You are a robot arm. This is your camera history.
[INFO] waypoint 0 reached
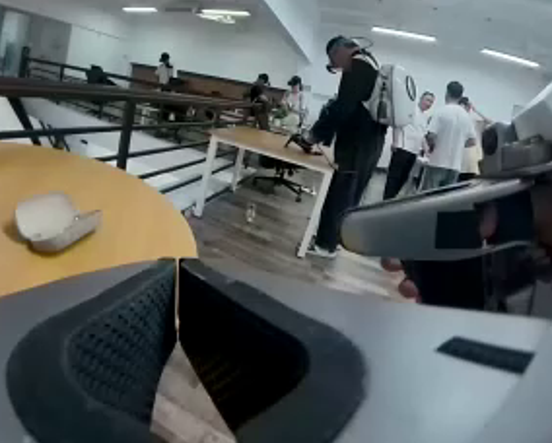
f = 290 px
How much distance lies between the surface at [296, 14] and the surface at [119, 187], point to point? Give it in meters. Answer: 4.39 meters
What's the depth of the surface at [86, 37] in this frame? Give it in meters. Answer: 4.93 meters
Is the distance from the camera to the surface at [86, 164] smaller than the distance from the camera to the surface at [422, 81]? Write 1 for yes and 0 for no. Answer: 1
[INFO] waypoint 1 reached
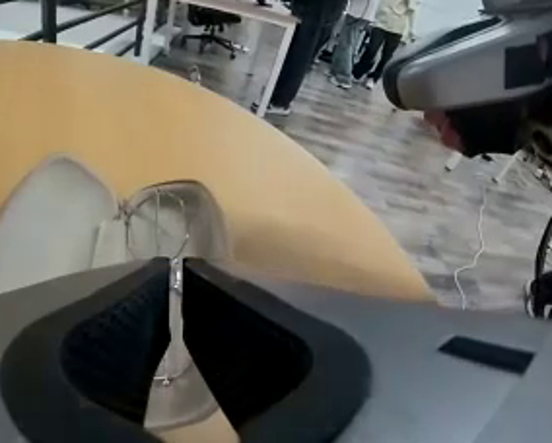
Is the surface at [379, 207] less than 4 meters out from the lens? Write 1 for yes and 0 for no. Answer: 1
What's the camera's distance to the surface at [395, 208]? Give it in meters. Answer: 1.89 meters
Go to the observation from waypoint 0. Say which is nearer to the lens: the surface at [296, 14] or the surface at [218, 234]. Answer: The surface at [218, 234]
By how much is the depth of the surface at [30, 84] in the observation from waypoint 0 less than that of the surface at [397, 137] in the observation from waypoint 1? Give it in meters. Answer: 1.93 meters
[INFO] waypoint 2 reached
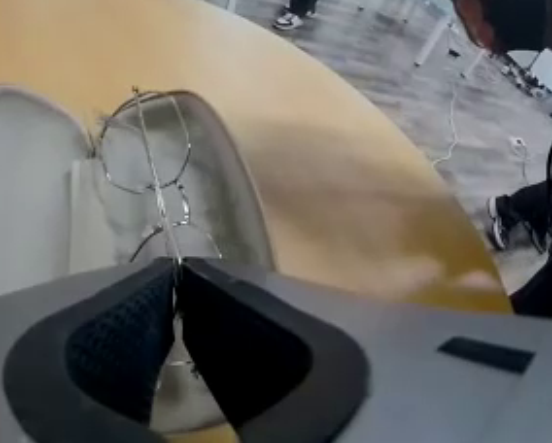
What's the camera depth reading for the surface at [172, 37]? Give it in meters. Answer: 0.24 meters
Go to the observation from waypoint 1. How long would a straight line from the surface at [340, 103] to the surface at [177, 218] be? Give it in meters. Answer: 2.90 meters
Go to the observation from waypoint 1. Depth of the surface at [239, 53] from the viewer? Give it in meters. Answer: 2.95 meters
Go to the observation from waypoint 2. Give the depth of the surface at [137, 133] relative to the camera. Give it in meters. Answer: 0.14 meters
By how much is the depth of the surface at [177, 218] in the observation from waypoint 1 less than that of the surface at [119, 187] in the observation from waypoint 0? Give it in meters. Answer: 0.56 meters
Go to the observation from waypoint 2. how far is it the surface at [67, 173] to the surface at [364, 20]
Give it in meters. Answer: 3.26 meters
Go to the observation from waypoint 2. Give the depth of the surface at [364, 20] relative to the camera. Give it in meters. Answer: 2.55 meters
